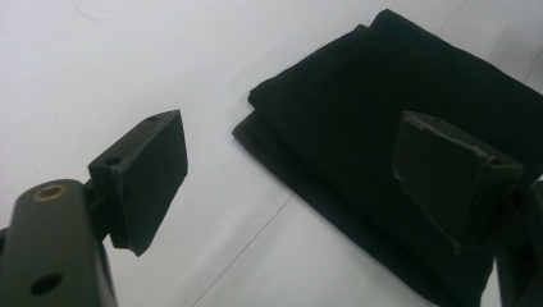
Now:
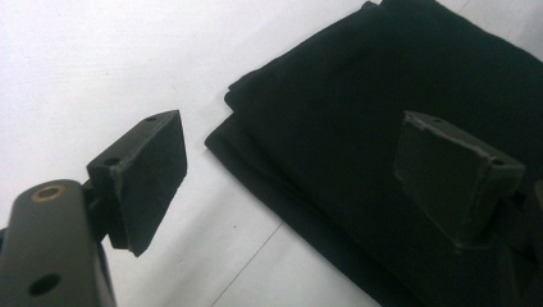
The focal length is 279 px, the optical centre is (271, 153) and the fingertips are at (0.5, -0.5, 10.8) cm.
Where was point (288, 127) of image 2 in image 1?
[298, 120]
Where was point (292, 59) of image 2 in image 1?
[299, 69]
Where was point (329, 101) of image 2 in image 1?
[330, 101]
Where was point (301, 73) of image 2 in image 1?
[307, 79]
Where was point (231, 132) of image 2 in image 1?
[253, 124]
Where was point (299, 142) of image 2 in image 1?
[306, 132]
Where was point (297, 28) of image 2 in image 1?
[303, 46]
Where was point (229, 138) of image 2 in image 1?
[252, 129]
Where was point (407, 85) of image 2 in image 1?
[393, 88]
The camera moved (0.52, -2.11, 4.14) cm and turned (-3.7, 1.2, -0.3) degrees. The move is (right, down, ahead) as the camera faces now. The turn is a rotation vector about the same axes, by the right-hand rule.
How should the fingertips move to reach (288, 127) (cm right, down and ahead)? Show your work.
In image 1: (298, 120)
Lens distortion: small
Corrected for the turn = (298, 120) rotated by (3.7, -1.2, 0.3) degrees = (293, 102)
Shift in y = 102 - 127 = -25 px
Pixels from centre = 102 - 153 = -51 px
Depth = (focal length * move down - pixels from centre * move ahead) / shift = (279 * (-2.11) - (-51) * 4.14) / (-25) = (-588.69 - (-211.14)) / (-25) = -377.55 / (-25) = 15.1 cm
Right of the camera = (x - centre x) * depth / focal length = (288 - 271) * 15.1 / 279 = 0.9 cm
Down from the camera = (y - centre y) * depth / focal length = (127 - 153) * 15.1 / 279 = -1.4 cm
Offset = (right, down, depth) - fingertips = (0.9, -1.4, 15.1) - (0.5, -0.5, 10.8) = (0.4, -0.9, 4.3) cm
Between the fingers? no
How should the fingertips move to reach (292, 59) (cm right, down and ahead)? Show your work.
In image 1: (299, 69)
Lens distortion: small
Corrected for the turn = (299, 69) rotated by (3.7, -1.2, 0.3) degrees = (294, 49)
Shift in y = 49 - 59 = -10 px
Pixels from centre = 49 - 153 = -104 px
Depth = (focal length * move down - pixels from centre * move ahead) / shift = (279 * (-2.11) - (-104) * 4.14) / (-10) = (-588.69 - (-430.56)) / (-10) = -158.13 / (-10) = 15.8 cm
Right of the camera = (x - centre x) * depth / focal length = (292 - 271) * 15.8 / 279 = 1.2 cm
Down from the camera = (y - centre y) * depth / focal length = (59 - 153) * 15.8 / 279 = -5.3 cm
Offset = (right, down, depth) - fingertips = (1.2, -5.3, 15.8) - (0.5, -0.5, 10.8) = (0.7, -4.8, 5.0) cm
Between the fingers? no
